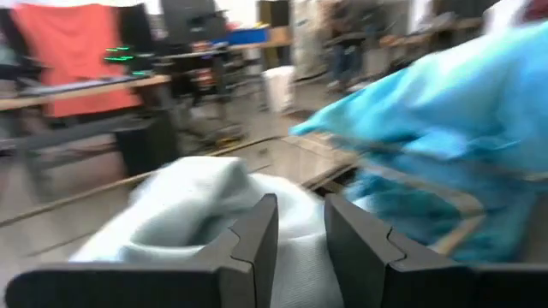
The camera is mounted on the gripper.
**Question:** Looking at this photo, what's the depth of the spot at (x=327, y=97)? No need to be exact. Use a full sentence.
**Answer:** The spot at (x=327, y=97) appears at a camera distance of 4.8 m.

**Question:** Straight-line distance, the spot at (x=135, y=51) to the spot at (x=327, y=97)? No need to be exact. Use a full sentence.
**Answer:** Measured point to point, the spot at (x=135, y=51) and the spot at (x=327, y=97) are 3.0 m apart.

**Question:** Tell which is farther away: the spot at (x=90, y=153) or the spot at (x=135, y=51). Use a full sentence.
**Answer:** Comparing the spot at (x=135, y=51) and the spot at (x=90, y=153), the more distant object is the spot at (x=135, y=51).

